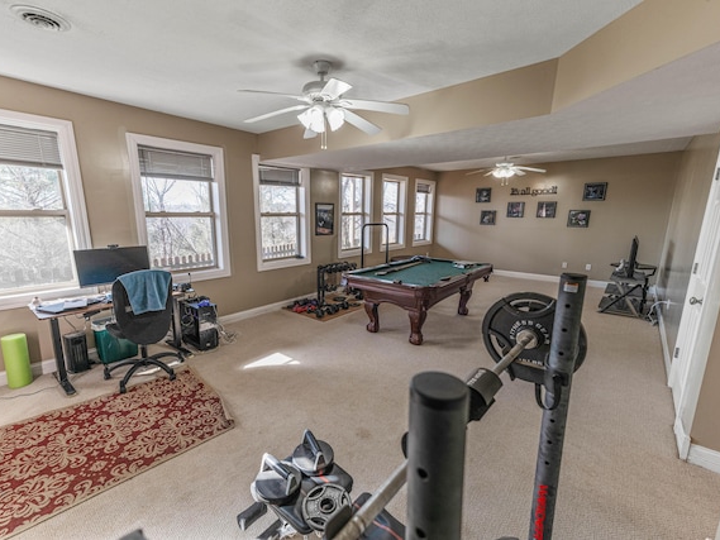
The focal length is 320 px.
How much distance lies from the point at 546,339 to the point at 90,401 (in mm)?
3334

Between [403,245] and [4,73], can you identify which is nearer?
[4,73]

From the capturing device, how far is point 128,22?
1828mm

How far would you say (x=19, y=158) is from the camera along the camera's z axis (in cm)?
271

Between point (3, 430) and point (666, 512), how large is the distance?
165 inches

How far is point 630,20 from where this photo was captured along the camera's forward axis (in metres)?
1.72

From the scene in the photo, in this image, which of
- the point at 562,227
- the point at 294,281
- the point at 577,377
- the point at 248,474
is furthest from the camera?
the point at 562,227

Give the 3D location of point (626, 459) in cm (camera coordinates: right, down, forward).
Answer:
(170, 121, 214)

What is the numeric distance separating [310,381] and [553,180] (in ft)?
21.7

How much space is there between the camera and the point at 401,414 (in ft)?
8.35

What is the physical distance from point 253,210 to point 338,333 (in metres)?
2.11

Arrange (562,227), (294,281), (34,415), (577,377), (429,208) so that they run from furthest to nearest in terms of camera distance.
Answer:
1. (429,208)
2. (562,227)
3. (294,281)
4. (577,377)
5. (34,415)

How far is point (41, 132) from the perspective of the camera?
2809 millimetres

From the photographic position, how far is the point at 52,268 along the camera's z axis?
3.01 m

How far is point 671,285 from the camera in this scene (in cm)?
417

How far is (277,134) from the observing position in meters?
4.21

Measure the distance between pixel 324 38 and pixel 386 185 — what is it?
5.21 meters

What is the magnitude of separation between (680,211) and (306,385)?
17.8 feet

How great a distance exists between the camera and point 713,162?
2903 millimetres

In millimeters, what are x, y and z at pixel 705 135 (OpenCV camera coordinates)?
(3540, -1380, 3477)

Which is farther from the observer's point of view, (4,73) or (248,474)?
(4,73)

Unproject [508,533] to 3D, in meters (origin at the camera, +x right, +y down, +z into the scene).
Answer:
(0.72, 1.29, 1.62)

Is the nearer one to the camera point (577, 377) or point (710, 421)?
point (710, 421)
